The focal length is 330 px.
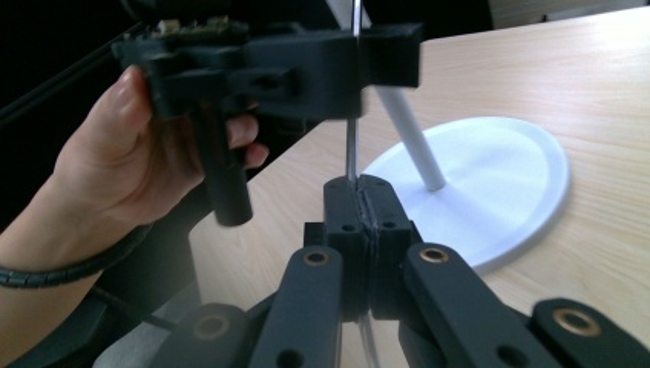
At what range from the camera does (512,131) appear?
31.8 cm

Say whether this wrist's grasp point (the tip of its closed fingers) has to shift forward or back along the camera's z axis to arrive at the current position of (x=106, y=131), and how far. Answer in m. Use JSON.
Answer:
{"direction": "forward", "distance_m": 0.052}

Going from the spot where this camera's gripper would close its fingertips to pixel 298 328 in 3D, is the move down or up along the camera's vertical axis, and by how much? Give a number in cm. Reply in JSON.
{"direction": "down", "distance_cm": 1.6}

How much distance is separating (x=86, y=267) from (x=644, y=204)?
37.4cm

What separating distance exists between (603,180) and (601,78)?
0.15 metres

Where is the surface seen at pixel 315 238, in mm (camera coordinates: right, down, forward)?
(-3, 15, 92)

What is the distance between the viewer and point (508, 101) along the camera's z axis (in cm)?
37.8

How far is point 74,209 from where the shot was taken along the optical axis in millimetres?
208

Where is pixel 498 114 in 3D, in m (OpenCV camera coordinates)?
(0.194, -0.077, 0.369)

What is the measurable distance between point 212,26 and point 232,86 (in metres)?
0.08

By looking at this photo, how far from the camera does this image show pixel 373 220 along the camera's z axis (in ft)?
0.28

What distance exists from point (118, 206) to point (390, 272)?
0.20 metres

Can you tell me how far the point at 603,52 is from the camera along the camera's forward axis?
353mm

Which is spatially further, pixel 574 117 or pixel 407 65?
pixel 574 117

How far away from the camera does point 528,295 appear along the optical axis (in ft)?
0.69

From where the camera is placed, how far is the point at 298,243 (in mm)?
388

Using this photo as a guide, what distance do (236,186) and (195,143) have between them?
3.9 cm

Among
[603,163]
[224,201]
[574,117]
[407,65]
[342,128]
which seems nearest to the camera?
[407,65]

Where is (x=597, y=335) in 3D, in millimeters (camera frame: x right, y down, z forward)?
(42, 24, 51)

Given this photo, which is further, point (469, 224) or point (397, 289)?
point (469, 224)

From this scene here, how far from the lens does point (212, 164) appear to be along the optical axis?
0.686 ft

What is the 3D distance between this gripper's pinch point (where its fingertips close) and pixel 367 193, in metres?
0.02

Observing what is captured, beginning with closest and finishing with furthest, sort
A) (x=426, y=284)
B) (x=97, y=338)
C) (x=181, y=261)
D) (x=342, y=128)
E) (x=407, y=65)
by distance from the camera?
(x=426, y=284) → (x=407, y=65) → (x=97, y=338) → (x=342, y=128) → (x=181, y=261)

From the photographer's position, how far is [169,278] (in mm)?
1546

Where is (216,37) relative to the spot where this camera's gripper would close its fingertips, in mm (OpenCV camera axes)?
(-60, -77, 47)

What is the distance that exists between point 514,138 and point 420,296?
298 millimetres

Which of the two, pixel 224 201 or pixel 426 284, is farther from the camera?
pixel 224 201
